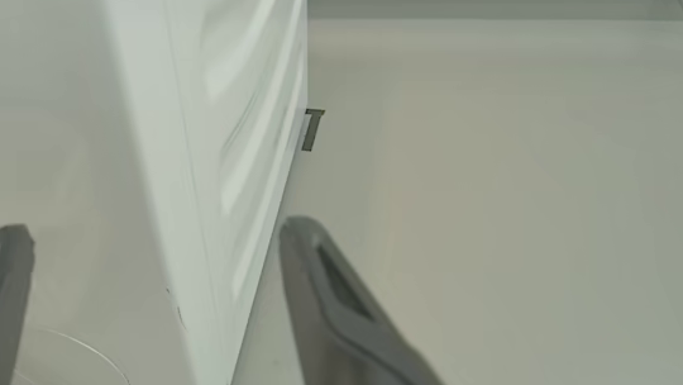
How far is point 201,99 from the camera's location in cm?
33.6

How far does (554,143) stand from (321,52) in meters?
0.300

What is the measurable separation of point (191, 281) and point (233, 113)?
11.5 centimetres

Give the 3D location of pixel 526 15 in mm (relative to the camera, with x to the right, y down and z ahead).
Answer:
(240, -236, 920)

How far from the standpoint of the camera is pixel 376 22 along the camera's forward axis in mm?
910

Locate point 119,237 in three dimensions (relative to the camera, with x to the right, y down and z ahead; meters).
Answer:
(-0.112, 0.025, 0.311)

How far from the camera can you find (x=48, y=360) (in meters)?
0.429

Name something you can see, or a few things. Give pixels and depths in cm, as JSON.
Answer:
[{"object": "washing machine", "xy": [58, 23], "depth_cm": 22.3}]

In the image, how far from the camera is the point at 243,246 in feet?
1.622

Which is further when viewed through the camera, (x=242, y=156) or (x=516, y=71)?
(x=516, y=71)

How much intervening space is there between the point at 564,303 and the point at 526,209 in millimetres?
106

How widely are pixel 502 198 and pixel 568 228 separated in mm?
62

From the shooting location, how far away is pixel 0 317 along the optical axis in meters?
0.079

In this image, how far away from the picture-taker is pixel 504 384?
54.2 cm

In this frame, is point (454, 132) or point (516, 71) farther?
point (516, 71)

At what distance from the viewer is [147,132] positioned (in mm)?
270

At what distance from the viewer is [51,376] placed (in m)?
0.448

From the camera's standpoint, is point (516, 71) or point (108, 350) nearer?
point (108, 350)
